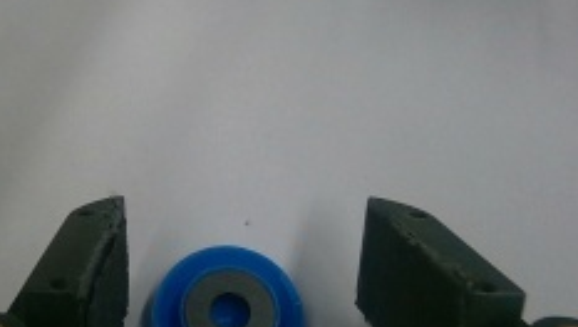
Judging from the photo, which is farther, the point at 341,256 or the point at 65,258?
the point at 341,256

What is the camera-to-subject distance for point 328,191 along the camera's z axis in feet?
0.444

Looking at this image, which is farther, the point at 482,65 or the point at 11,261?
the point at 482,65

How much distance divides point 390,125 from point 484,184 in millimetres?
28

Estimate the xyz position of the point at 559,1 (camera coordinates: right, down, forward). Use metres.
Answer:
(0.085, -0.051, 0.193)

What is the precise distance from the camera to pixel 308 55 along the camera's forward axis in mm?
161

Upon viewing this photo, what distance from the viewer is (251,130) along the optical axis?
0.465 ft

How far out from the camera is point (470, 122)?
0.157 m

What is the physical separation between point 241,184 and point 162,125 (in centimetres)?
2.7

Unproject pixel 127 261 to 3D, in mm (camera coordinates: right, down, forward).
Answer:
(-32, 20, 104)

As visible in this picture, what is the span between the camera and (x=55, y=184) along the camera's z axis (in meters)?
0.122

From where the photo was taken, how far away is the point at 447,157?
148 mm

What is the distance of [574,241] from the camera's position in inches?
5.54

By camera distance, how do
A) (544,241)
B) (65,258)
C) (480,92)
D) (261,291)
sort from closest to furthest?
(65,258), (261,291), (544,241), (480,92)

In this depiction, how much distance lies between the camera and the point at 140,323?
0.352 feet

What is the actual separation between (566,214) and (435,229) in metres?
0.072

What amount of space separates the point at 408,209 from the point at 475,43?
0.316 feet

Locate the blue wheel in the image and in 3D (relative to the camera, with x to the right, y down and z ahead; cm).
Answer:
[226, 320], at (-1.2, 3.2, 10.5)
